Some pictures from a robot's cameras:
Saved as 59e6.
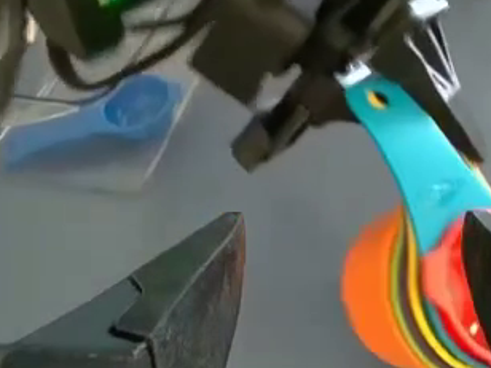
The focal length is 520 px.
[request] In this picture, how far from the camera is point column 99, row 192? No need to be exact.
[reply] 0.36 m
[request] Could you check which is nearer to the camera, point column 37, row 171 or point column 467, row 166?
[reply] point column 467, row 166
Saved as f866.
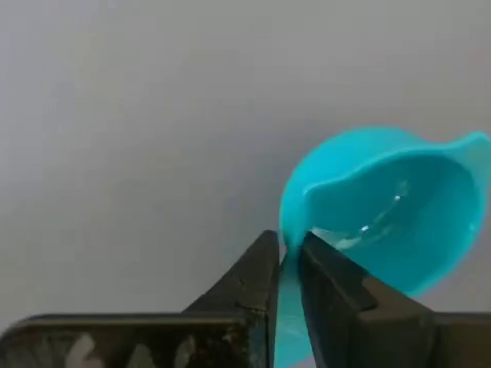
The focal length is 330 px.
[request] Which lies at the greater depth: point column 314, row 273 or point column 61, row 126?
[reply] point column 61, row 126
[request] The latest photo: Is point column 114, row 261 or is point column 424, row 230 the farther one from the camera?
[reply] point column 114, row 261
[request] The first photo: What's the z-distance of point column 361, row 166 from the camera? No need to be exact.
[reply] 0.34 m
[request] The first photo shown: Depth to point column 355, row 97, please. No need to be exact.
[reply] 0.22 m
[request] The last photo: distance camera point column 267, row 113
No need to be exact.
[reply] 0.13 m
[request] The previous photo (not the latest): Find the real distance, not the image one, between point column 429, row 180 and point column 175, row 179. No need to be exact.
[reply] 0.20 m
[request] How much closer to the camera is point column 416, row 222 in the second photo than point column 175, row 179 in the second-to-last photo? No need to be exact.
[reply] 0.23 m
